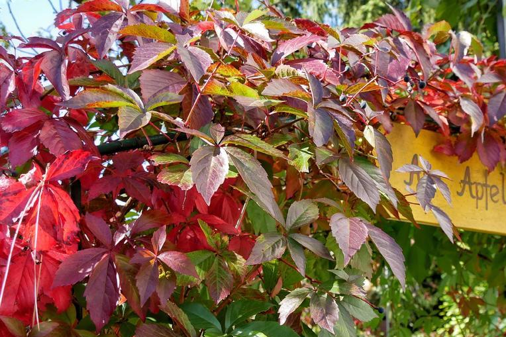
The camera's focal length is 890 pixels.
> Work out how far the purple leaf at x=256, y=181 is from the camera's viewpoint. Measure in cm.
118.9 cm
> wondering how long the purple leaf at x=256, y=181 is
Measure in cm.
12.6 cm
